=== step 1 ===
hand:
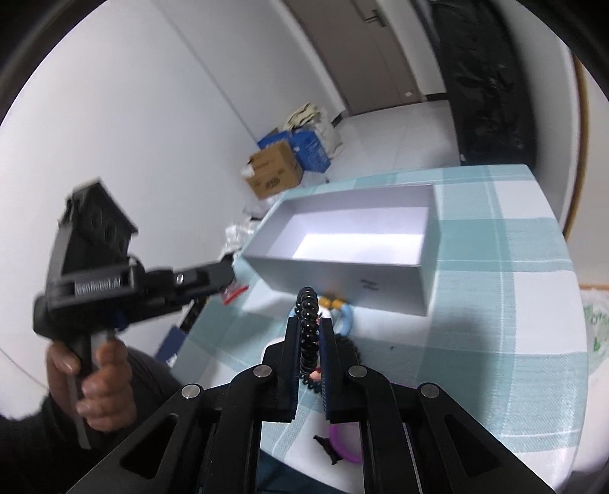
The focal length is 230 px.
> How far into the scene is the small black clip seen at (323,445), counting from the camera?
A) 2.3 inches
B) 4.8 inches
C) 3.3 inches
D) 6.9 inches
B
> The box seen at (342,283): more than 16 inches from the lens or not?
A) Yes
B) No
B
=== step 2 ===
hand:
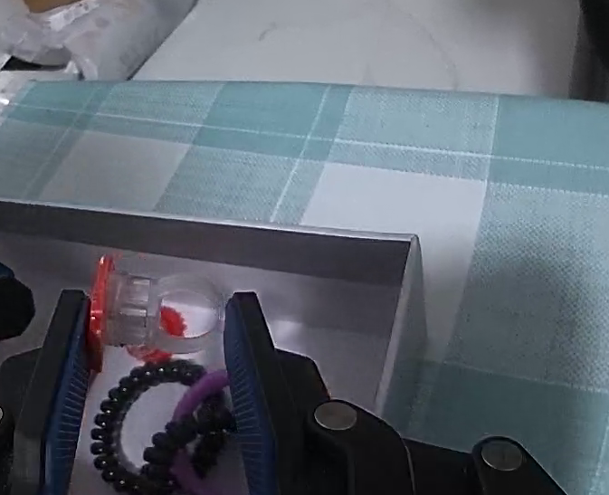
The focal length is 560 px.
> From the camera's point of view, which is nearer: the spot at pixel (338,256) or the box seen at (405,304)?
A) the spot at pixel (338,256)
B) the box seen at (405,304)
B
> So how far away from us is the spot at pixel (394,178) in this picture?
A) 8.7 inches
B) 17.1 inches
A
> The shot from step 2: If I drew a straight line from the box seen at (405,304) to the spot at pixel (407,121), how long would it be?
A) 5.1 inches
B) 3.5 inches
A
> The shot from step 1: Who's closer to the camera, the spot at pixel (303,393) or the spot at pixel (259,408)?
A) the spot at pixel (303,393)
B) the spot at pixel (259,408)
B
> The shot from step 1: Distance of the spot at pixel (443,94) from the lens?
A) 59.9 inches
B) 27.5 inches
A
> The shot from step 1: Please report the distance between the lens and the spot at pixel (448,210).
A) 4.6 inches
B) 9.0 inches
B
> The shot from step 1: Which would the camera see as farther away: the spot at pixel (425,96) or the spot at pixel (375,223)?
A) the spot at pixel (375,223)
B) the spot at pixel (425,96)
B
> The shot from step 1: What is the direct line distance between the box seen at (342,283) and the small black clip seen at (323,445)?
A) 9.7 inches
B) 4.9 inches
B
